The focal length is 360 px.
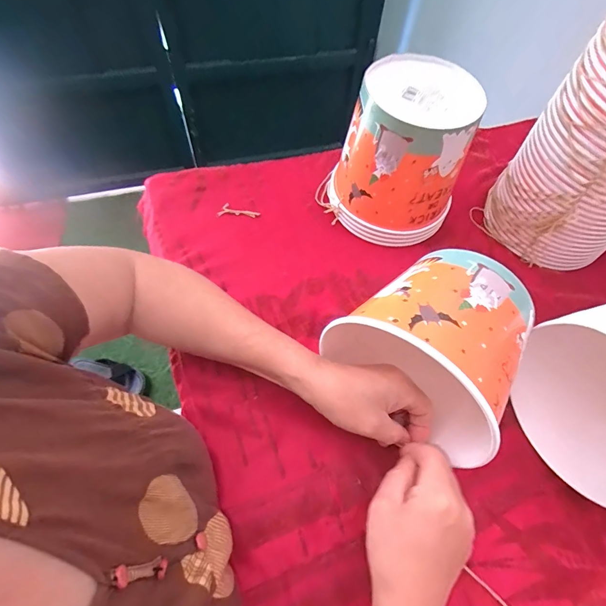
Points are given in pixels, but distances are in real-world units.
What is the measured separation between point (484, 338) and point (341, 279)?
0.222 m

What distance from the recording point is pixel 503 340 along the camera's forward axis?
0.269 metres

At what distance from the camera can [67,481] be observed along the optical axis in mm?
197

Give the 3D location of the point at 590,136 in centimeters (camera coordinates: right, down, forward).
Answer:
(28.5, -16.3, 35.4)

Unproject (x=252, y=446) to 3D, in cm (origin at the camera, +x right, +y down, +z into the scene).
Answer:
(-4.8, 14.1, 34.6)

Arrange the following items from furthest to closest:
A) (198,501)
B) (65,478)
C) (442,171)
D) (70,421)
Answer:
(442,171) > (198,501) > (70,421) > (65,478)

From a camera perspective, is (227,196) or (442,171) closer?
(442,171)

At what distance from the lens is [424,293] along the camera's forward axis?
0.931 ft

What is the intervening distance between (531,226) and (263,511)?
45.3 cm

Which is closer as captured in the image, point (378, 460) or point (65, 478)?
point (65, 478)

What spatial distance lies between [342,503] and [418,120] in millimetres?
390

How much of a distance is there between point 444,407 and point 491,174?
1.393 feet

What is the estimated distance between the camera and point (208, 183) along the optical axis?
520mm

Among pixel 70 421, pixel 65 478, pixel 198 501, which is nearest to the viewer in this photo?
pixel 65 478

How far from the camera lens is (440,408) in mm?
319

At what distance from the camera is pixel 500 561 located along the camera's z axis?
11.91 inches

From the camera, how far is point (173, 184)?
52.1 cm

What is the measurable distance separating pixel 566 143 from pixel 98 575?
20.94 inches

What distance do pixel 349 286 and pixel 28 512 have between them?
35.7 cm

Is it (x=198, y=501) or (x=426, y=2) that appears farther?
(x=426, y=2)

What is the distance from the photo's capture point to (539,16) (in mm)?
1070

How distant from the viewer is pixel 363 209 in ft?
1.508

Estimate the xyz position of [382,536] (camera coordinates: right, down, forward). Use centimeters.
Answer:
(5.7, 16.8, 24.6)
